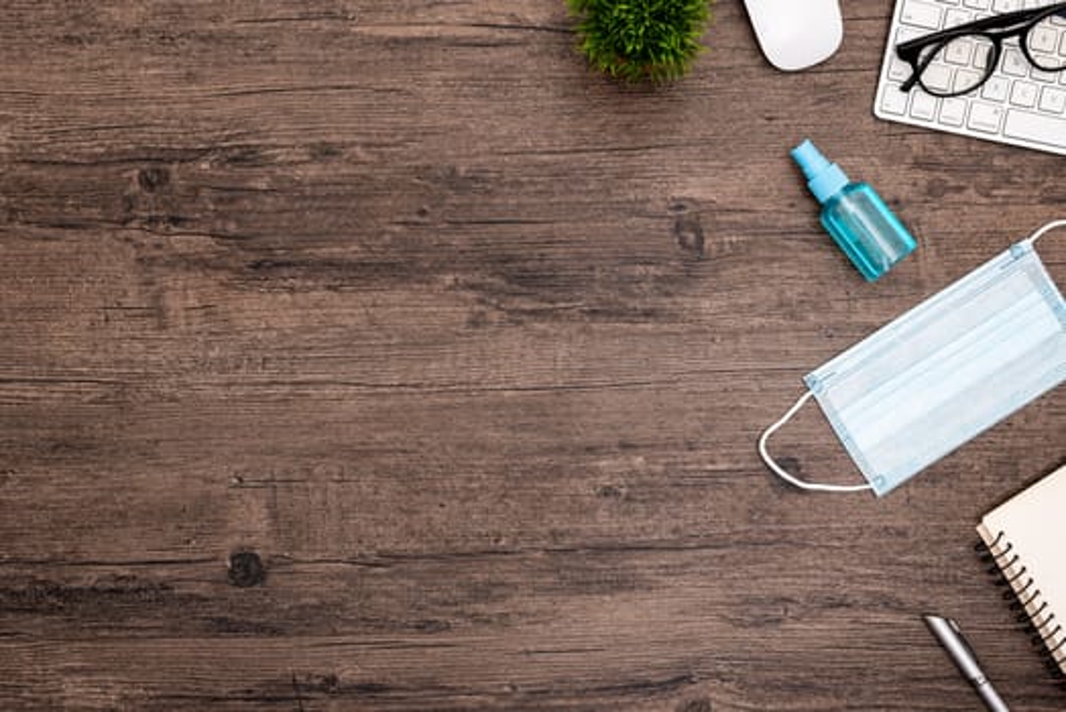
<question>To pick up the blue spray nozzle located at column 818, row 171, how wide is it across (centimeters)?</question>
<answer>approx. 2.1 centimetres</answer>
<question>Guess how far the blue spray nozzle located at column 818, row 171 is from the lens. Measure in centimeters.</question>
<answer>approx. 108.3 centimetres</answer>
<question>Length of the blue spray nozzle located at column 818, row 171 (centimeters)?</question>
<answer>approx. 4.0 centimetres</answer>
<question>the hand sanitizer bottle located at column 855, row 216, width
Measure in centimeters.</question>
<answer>approx. 4.2 centimetres</answer>
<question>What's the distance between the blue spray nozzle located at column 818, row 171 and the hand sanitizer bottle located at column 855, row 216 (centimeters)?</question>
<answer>approx. 3.9 centimetres</answer>
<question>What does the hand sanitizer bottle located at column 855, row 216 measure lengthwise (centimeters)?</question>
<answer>approx. 10.1 centimetres</answer>
